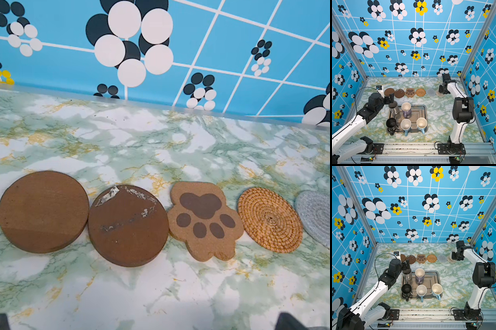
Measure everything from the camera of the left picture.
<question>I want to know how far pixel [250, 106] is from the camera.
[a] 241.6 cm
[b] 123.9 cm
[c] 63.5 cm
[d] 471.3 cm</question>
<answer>c</answer>
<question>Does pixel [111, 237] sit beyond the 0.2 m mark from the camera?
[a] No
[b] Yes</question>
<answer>b</answer>
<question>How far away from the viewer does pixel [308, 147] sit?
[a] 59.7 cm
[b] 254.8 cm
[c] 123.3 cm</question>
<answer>a</answer>
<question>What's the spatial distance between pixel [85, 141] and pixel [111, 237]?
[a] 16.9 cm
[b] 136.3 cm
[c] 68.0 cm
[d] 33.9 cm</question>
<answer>a</answer>
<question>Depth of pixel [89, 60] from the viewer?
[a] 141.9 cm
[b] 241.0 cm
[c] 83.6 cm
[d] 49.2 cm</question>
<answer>d</answer>
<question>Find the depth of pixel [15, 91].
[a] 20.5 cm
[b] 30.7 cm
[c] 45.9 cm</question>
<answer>c</answer>
